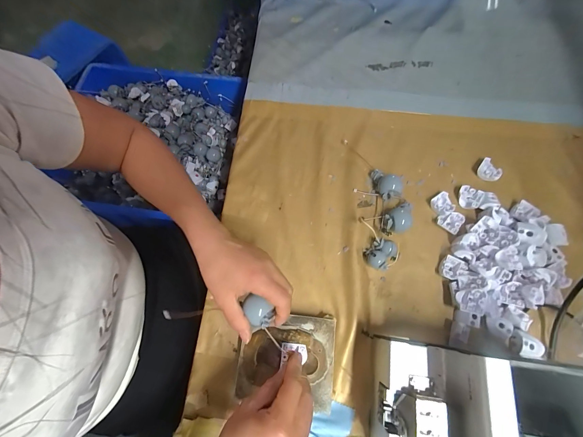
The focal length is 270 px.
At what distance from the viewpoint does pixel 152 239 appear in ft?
1.55

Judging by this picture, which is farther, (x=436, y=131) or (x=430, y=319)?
(x=436, y=131)

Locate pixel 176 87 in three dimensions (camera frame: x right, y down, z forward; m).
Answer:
(-0.332, -0.379, 0.793)

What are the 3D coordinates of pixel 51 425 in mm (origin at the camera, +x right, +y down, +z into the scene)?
(-163, 141, 186)

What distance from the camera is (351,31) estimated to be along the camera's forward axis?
576mm

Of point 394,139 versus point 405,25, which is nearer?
point 394,139

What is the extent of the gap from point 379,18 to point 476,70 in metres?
0.23

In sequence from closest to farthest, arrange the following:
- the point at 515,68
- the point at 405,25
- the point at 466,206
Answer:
1. the point at 466,206
2. the point at 515,68
3. the point at 405,25

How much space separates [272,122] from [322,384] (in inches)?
16.31

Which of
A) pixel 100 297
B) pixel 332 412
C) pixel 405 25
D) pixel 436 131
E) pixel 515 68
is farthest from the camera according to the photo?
pixel 405 25

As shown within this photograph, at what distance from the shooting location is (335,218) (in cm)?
42.2

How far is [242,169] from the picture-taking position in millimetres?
466

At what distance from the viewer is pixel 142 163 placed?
0.33 m

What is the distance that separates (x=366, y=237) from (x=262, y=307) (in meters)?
0.20

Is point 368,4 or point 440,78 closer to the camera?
point 440,78

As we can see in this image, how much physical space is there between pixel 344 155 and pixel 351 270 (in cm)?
19.5

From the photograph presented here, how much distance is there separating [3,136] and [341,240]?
366 millimetres

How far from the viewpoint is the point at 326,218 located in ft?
1.39

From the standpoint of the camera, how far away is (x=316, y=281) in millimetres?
395

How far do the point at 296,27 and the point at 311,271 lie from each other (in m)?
0.53

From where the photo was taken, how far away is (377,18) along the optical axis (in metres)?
0.59

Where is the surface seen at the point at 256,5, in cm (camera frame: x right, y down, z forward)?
(-17.6, -106.5, 137.2)

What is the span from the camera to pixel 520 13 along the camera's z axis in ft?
2.04
